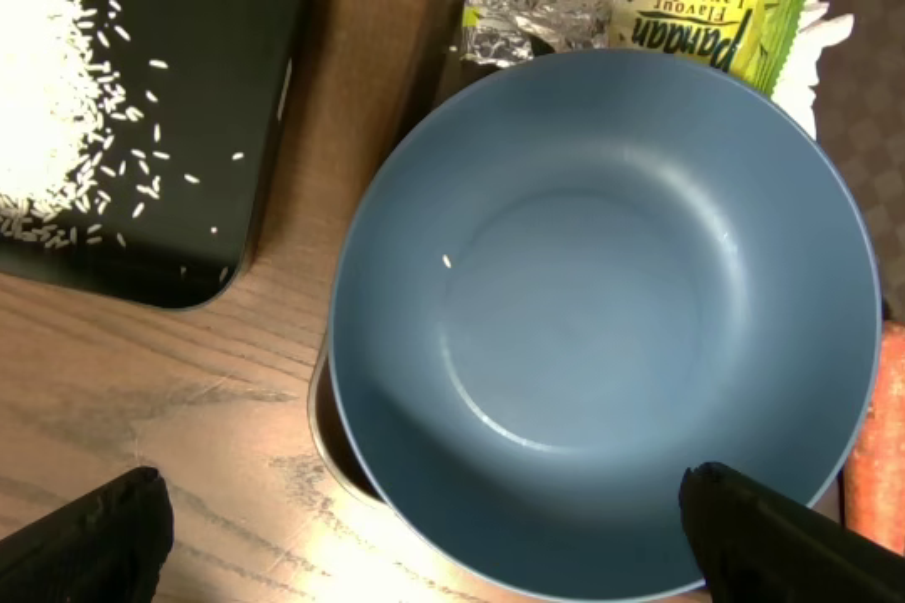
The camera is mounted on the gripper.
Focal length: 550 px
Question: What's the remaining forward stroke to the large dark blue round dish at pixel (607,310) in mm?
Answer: 145

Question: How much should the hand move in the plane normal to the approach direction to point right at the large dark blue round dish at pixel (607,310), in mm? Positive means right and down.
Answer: 82, 37

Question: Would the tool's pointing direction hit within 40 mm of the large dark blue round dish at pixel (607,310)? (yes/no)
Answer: no

